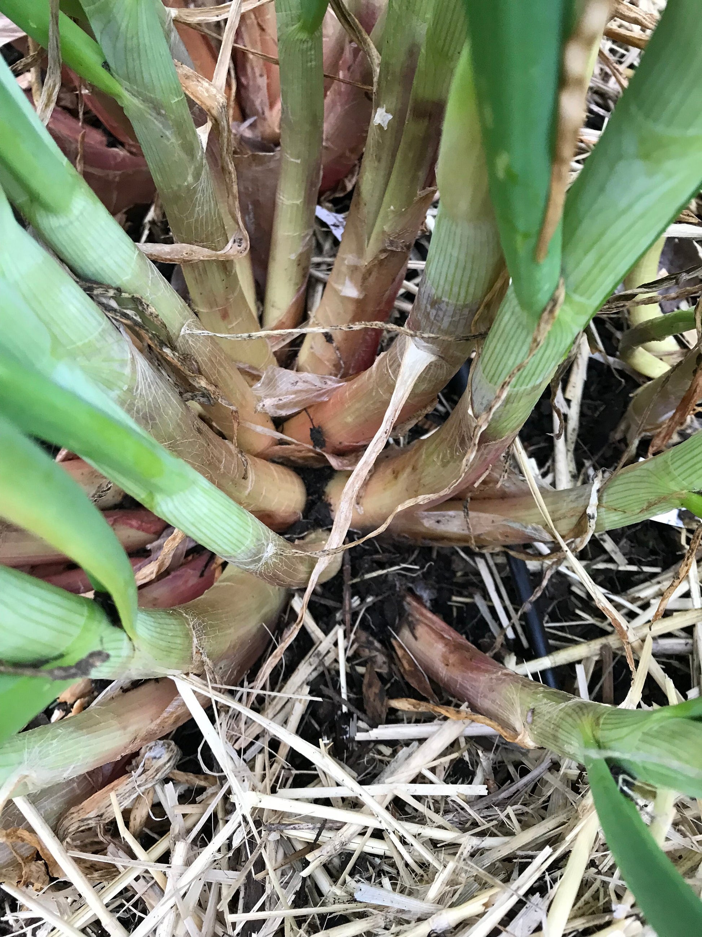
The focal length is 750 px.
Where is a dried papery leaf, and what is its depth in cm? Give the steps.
Position in the image: (576, 562)
Edge pixels: (514, 444), (634, 673)
Size in pixels = sqrt((634 - 514)**2 + (673 - 444)**2) = 259 px
True size ~ 8.5 cm
Distance = focal length * true size / size in pixels = 750 * 8.5 / 259 = 24.6 cm
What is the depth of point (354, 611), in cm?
33.4
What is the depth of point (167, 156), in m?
0.230
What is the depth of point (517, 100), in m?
0.122
